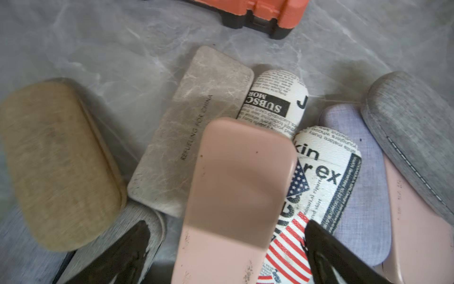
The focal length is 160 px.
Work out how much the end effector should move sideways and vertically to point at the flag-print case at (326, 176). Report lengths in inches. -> right by 3.4 inches, then up by 0.0 inches
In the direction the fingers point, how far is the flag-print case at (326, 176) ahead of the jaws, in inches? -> 1.8 inches
